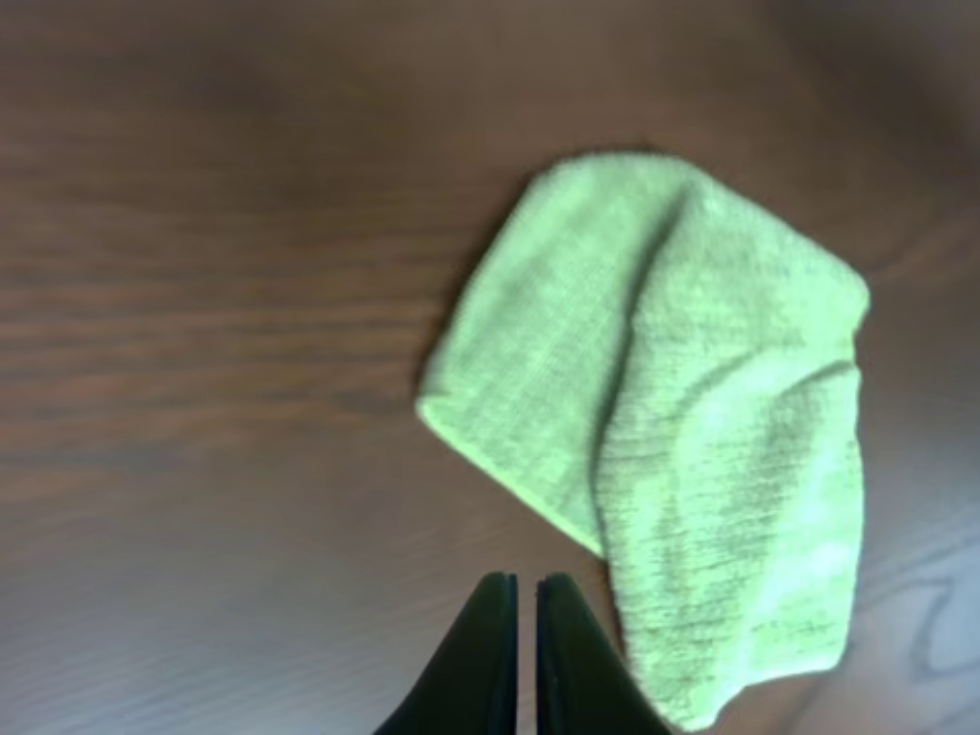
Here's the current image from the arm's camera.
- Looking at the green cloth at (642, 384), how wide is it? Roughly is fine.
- 27cm
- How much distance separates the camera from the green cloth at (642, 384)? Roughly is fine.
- 30cm
